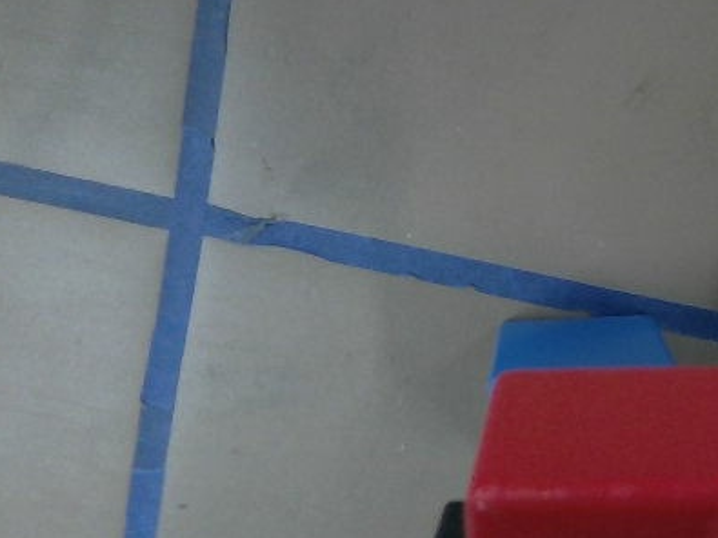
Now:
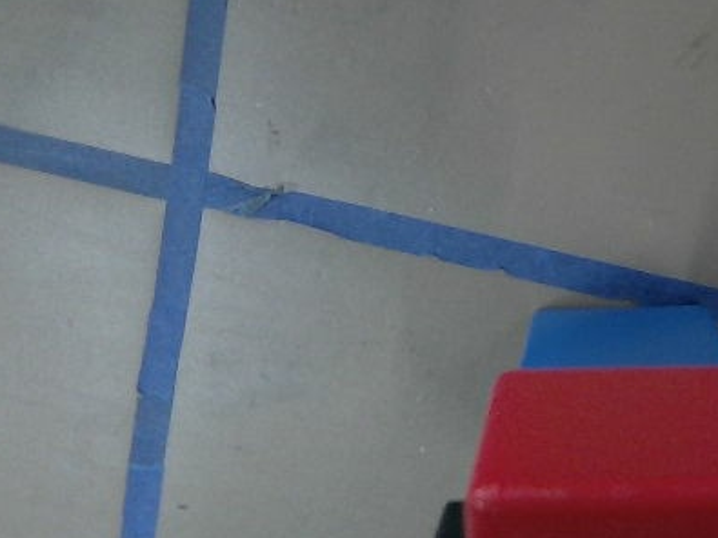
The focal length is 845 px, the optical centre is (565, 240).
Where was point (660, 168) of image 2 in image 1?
[610, 196]
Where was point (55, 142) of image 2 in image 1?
[66, 179]
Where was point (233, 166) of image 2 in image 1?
[231, 199]
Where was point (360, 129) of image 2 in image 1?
[345, 165]
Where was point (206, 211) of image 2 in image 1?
[205, 239]
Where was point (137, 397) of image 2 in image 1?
[141, 407]
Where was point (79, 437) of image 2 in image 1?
[86, 445]
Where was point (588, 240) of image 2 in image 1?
[547, 260]
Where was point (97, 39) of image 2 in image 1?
[106, 86]
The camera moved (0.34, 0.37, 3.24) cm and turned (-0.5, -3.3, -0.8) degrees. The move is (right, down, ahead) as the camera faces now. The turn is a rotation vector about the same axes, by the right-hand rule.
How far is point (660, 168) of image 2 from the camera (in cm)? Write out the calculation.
Same point in image 1: (610, 196)
Lens distortion: small
With the camera's turn undone = (610, 196) rotated by (0.5, 3.3, 0.8) degrees = (660, 189)
Disparity in y = 189 − 168 = 21 px
Pixels from centre = 189 − 240 = -51 px
Depth = (focal length × move down − pixels from centre × move ahead) / disparity = (845 × 0.37 − (-51) × 3.24) / 21 = (312.65 − (-165.24)) / 21 = 477.89 / 21 = 22.8 cm
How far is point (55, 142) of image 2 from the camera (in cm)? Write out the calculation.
Same point in image 1: (66, 179)
Lens distortion: small
With the camera's turn undone = (66, 179) rotated by (0.5, 3.3, 0.8) degrees = (130, 167)
Disparity in x = 130 − 55 = 75 px
Pixels from centre = 130 − 565 = -435 px
Depth = (focal length × move right − pixels from centre × move ahead) / disparity = (845 × 0.34 − (-435) × 3.24) / 75 = (287.3 − (-1409.4)) / 75 = 1696.7 / 75 = 22.6 cm
